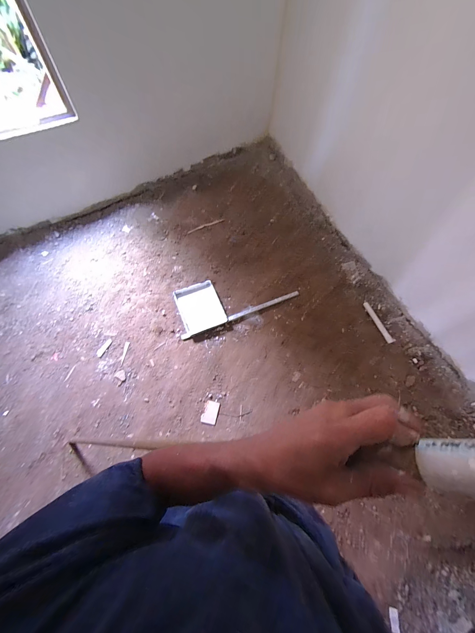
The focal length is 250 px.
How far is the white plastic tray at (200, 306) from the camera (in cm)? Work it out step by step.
Edges: (181, 335), (227, 320)
Physical size ~ 33.2 cm
Size in the image = sqrt((227 - 181)**2 + (335 - 320)**2) = 48 px
Depth = focal length * physical size / size in the image = 250 * 33.2 / 48 = 172.9 cm
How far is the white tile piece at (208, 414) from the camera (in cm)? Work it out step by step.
Edges: (213, 401), (207, 424)
Physical size ~ 14.2 cm
Size in the image = sqrt((213 - 207)**2 + (424 - 401)**2) = 24 px
Depth = focal length * physical size / size in the image = 250 * 14.2 / 24 = 147.9 cm
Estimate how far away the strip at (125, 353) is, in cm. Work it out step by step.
Edges: (128, 341), (120, 364)
Physical size ~ 15.9 cm
Size in the image = sqrt((128 - 120)**2 + (364 - 341)**2) = 24 px
Depth = focal length * physical size / size in the image = 250 * 15.9 / 24 = 165.6 cm
